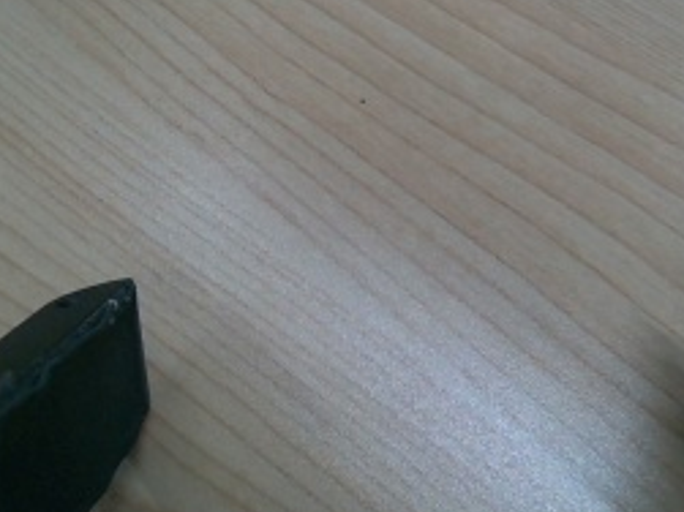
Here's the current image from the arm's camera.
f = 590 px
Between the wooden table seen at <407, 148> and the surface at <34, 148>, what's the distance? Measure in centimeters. I get 7.8 cm.
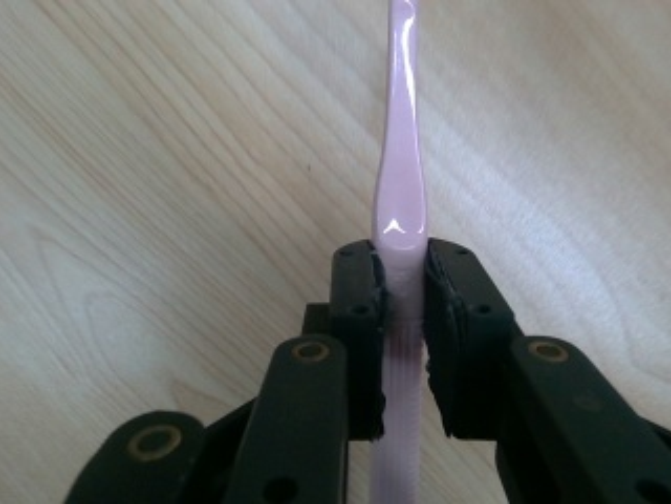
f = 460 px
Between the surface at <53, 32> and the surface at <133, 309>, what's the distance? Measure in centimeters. I get 10.3 cm.
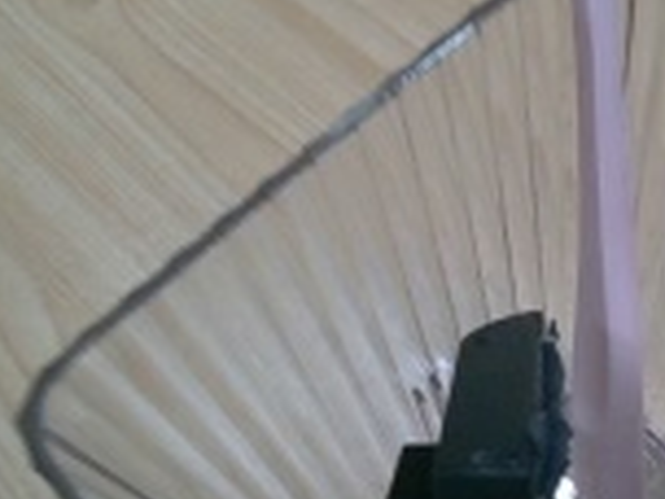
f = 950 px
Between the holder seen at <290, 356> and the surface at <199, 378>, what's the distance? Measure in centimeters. I get 2.1 cm.
